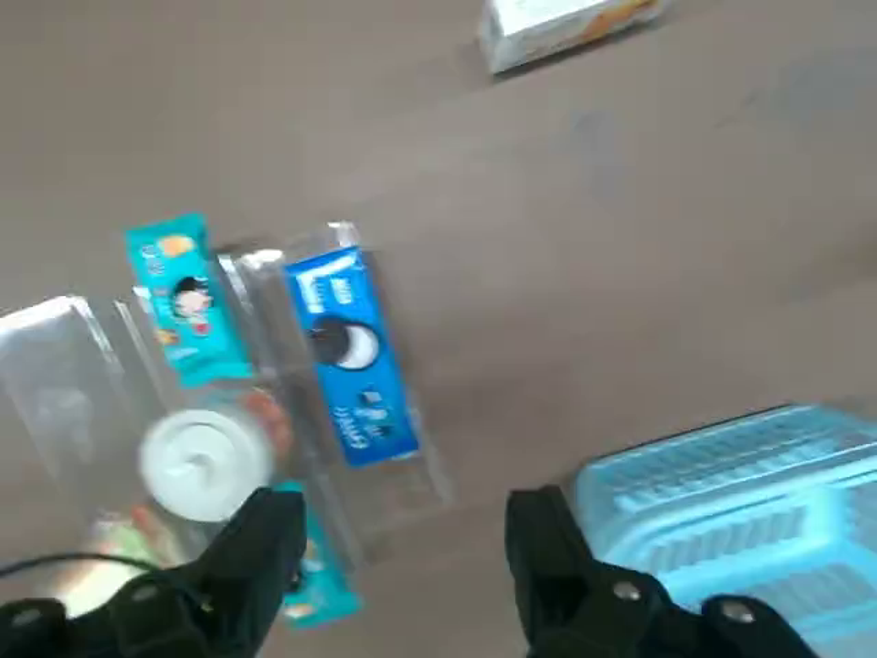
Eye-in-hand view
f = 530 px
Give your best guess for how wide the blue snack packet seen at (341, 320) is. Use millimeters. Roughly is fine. 66 millimetres
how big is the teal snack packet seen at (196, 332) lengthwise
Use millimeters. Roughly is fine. Roughly 118 millimetres at its longest.
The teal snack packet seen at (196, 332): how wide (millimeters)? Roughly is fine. Just about 51 millimetres.
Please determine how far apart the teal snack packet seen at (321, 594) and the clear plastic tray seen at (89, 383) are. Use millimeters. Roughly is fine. Roughly 310 millimetres.
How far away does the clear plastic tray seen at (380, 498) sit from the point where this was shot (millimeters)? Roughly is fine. Estimated at 536 millimetres.
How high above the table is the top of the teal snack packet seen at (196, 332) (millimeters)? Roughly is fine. It reaches 128 millimetres.
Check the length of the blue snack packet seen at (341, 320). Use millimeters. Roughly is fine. around 174 millimetres
